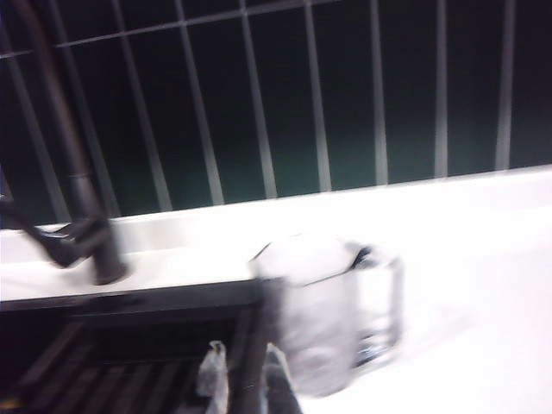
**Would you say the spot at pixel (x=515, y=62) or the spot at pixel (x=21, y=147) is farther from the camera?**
the spot at pixel (x=21, y=147)

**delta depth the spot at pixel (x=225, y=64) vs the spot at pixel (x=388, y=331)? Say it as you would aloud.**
fifteen centimetres

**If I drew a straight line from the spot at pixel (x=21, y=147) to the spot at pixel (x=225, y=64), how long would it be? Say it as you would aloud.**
thirty-one centimetres

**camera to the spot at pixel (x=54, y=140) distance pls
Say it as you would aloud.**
fifty-five centimetres

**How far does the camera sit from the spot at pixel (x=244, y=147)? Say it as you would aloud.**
fifty-three centimetres

